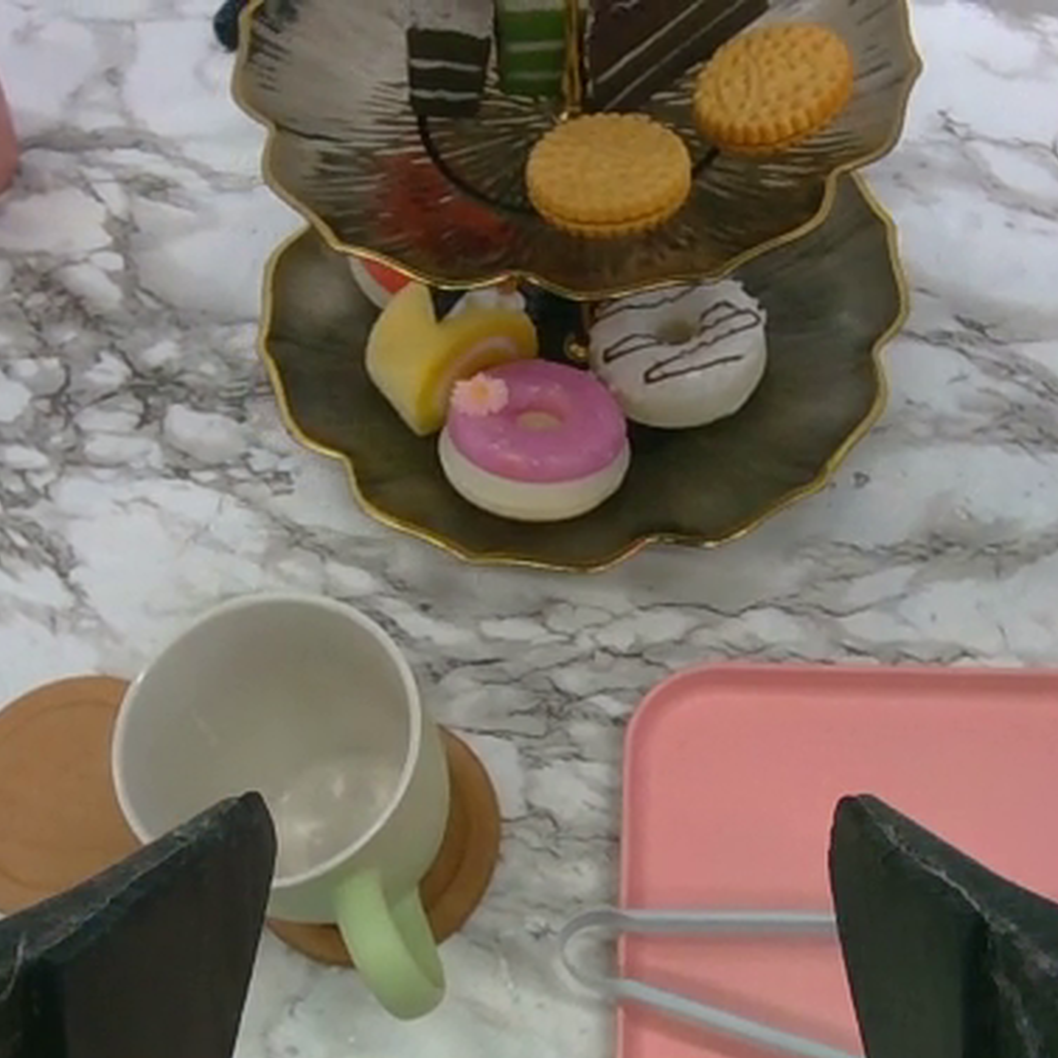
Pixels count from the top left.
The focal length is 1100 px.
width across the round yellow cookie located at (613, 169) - 48 mm
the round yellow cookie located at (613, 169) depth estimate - 318 mm
